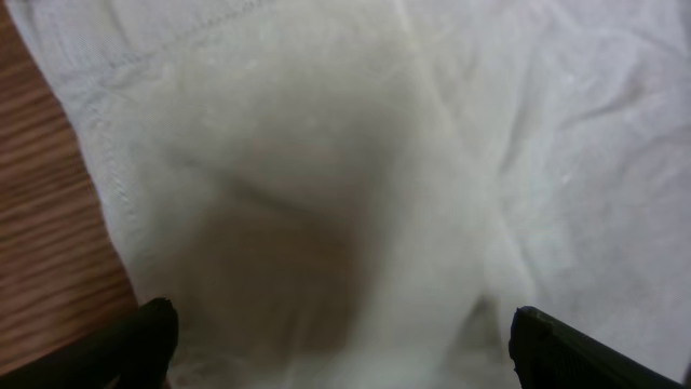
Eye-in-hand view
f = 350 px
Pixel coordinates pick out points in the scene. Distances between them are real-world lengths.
- What distance separates pixel (362, 338) from pixel (63, 22)? Reply in plain English.
- Pixel (63, 22) lies at a distance from pixel (362, 338) of about 5.5 inches.
- Depth reading at pixel (408, 107)? Reply in plain English.
- The camera sees pixel (408, 107) at a depth of 4.5 inches.
- What is the depth value of pixel (362, 338)? Reply in plain English.
- The z-distance from the camera to pixel (362, 338) is 4.5 inches.
- Report the depth value at pixel (344, 51). Reply in plain English.
- Pixel (344, 51) is at a depth of 4.5 inches.
